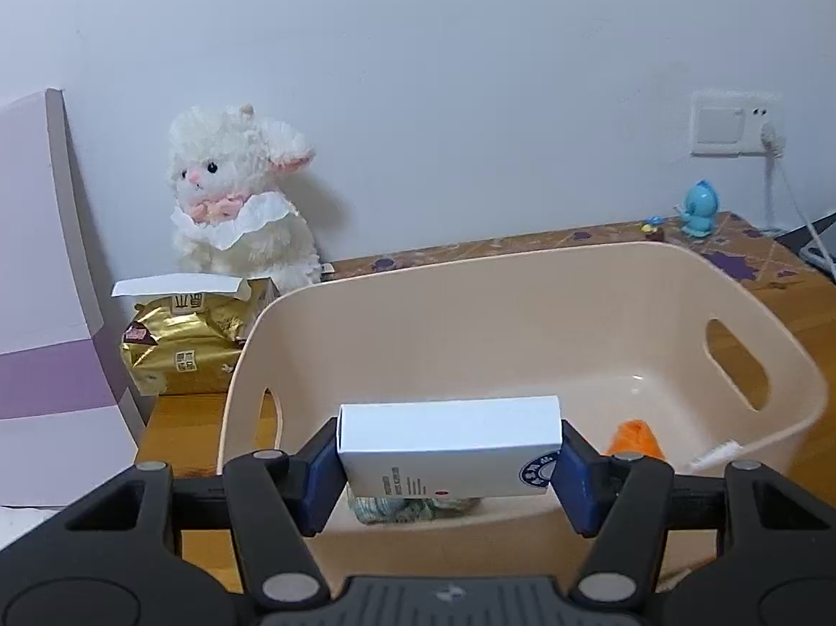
Between the white box at (449, 455) and the gold packet at (188, 336), what's closest to the camera?
white box
What is the true length of the white box at (449, 455), not its size in pixels? Measure in centimetres.
5.3
Give the depth of the beige bin at (522, 329) relative to the camera. Measure in centimetres.
37.5
depth from camera for the white plush lamb at (239, 199)
Measure in centimetres.
47.4
How far are the gold packet at (188, 336) and the white box at (449, 455) from each other? Measure in centimetres.
36.9
